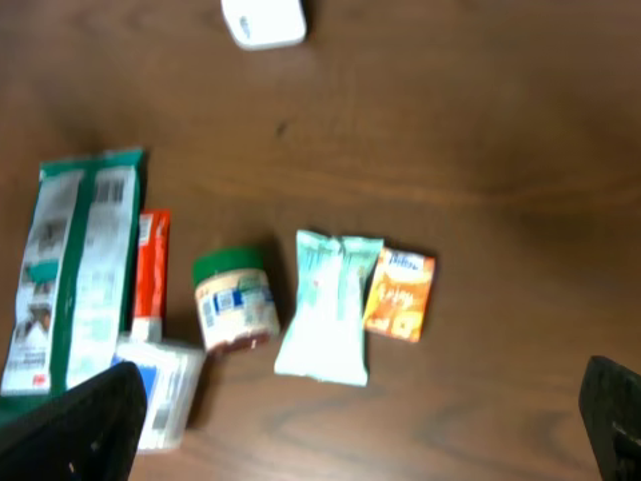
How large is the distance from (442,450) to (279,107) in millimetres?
394

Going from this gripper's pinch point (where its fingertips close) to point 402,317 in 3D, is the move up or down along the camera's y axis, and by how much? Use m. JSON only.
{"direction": "down", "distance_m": 0.033}

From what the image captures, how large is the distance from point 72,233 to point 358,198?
316 millimetres

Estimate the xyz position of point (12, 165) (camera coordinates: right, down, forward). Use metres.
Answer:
(-0.385, -0.095, 0.572)

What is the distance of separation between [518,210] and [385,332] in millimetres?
176

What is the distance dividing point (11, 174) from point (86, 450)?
1.990 feet

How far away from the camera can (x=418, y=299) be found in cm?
37.7

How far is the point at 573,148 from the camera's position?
16.25 inches

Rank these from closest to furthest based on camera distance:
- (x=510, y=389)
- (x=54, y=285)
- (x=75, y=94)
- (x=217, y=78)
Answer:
(x=510, y=389), (x=54, y=285), (x=217, y=78), (x=75, y=94)

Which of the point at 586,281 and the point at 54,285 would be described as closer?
the point at 586,281

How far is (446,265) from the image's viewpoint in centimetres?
40.9

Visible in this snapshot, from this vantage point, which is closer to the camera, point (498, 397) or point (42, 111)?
point (498, 397)

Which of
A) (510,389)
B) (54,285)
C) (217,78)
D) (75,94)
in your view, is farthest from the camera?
(75,94)

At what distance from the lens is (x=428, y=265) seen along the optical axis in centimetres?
38.6

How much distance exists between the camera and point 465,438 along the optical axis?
0.36m

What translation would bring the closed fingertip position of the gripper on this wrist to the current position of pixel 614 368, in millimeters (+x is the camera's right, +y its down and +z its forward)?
(50, -9, -14)

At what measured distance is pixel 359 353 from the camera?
1.269 feet

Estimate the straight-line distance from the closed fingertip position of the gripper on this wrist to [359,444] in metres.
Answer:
0.32

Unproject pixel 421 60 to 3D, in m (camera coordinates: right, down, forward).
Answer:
(0.115, -0.204, 0.482)

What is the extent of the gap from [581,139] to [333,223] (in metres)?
0.27

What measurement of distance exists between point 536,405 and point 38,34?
775 millimetres

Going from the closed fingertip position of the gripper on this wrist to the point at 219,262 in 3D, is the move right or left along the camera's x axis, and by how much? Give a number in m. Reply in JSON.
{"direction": "left", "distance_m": 0.096}

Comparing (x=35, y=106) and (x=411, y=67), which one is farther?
(x=35, y=106)

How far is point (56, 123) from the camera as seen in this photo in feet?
1.89

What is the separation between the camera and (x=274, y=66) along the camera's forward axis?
1.727 feet

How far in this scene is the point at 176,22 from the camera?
583 mm

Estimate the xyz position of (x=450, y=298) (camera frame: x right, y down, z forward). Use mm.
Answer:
(123, 55, 400)
